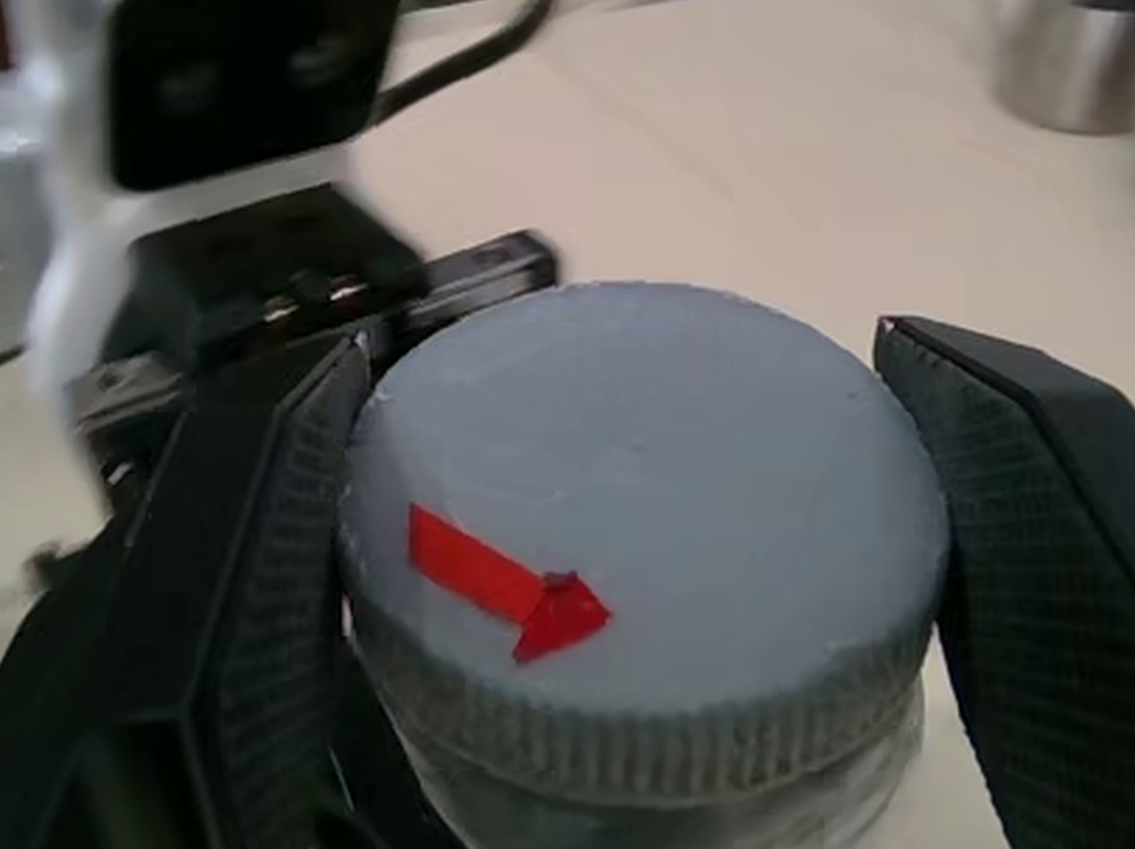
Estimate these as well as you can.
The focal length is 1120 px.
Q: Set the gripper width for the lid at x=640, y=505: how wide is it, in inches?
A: About 1.7 inches, judging by the image.
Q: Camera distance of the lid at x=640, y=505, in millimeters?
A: I'd estimate 83 millimeters.
